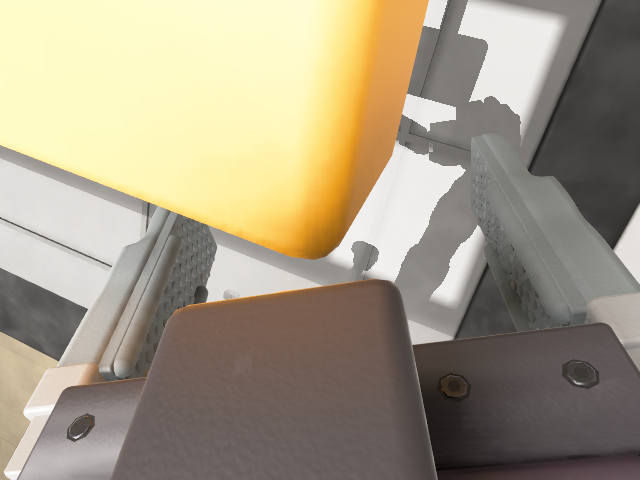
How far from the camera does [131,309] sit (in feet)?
0.363

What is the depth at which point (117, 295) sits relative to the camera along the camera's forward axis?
0.115 meters

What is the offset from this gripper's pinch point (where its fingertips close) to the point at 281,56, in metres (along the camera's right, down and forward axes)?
(-0.009, -0.008, -0.101)

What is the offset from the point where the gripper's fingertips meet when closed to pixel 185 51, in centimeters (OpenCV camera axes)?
(-2.3, -1.1, -9.6)

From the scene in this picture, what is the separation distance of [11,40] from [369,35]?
0.061m

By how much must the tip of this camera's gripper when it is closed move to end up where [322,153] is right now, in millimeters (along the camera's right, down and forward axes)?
(-4, 3, -93)

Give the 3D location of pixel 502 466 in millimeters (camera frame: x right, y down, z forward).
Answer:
(24, 30, 58)

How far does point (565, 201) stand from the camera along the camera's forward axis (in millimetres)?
108

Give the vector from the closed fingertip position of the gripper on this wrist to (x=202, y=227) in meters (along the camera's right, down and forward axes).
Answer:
(-0.047, 0.011, 0.002)

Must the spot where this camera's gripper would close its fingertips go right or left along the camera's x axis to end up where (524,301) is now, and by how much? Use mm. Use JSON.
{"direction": "right", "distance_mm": 48}

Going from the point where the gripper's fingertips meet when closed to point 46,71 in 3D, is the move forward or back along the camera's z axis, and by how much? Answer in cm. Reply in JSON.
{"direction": "back", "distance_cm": 8.2}

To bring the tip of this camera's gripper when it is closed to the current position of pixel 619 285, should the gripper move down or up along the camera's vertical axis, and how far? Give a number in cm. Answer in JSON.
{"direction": "down", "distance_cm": 2.4}

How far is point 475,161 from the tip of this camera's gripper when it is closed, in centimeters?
4.9

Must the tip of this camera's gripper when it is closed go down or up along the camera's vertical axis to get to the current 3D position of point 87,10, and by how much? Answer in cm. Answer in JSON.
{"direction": "up", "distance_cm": 1.8}

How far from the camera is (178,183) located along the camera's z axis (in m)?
0.080

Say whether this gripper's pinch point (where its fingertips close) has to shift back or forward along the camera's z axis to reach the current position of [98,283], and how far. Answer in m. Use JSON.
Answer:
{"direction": "forward", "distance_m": 0.336}

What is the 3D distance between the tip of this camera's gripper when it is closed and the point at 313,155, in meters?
0.093

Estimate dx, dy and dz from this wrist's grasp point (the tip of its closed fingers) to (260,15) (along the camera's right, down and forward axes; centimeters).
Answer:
(-1.2, -1.2, -10.4)

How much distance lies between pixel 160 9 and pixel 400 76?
40mm
